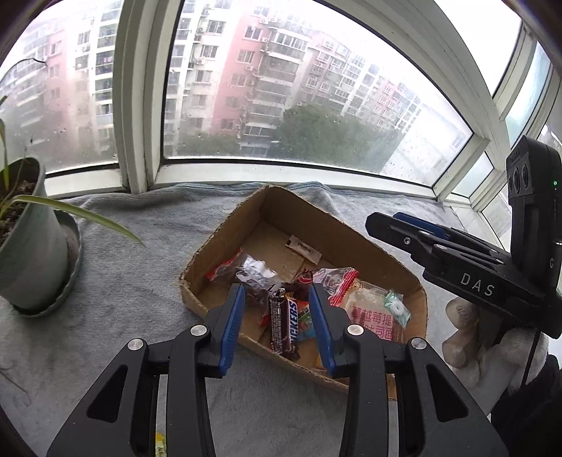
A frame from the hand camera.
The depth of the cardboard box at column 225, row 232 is 8 inches.
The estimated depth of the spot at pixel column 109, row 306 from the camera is 7 inches.
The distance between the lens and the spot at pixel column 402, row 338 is 9 inches.
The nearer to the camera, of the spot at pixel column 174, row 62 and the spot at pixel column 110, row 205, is the spot at pixel column 174, row 62.
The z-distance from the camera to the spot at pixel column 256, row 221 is 11 inches.
